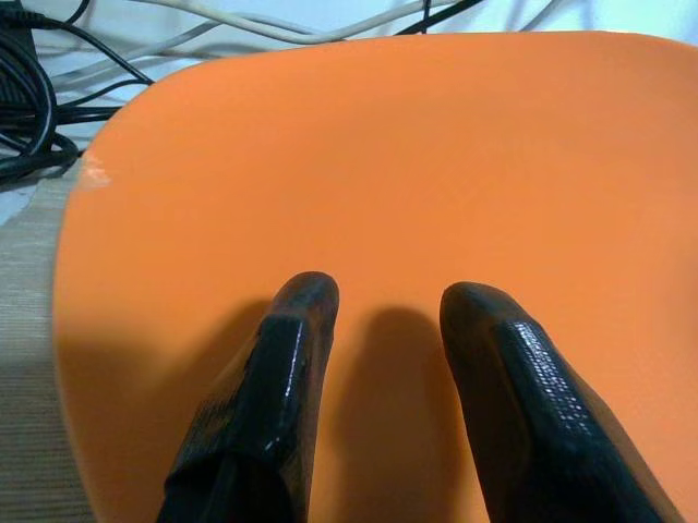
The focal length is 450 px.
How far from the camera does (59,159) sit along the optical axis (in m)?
0.247

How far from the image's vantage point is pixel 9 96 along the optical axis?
0.822ft

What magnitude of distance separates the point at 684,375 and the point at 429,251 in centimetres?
6.8

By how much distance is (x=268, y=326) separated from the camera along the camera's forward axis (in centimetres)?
7.1

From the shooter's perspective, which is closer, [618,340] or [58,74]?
[618,340]

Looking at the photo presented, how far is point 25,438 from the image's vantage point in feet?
0.314

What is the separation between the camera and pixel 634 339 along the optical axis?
0.355ft

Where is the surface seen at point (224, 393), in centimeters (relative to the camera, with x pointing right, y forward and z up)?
(-1.8, 6.4, -1.9)

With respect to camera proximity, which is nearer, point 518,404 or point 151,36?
point 518,404

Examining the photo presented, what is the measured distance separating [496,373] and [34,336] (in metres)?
0.128

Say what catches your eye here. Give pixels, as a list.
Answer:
- shared orange plate (360, 174)

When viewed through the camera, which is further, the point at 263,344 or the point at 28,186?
the point at 28,186

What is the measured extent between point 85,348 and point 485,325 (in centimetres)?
9.8

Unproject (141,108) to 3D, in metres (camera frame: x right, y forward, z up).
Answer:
(-0.082, 0.171, 0.060)

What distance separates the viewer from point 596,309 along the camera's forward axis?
113 millimetres

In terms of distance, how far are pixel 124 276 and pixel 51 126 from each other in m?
0.174

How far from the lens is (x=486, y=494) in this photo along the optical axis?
72 millimetres

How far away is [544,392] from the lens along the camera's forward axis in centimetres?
6.2
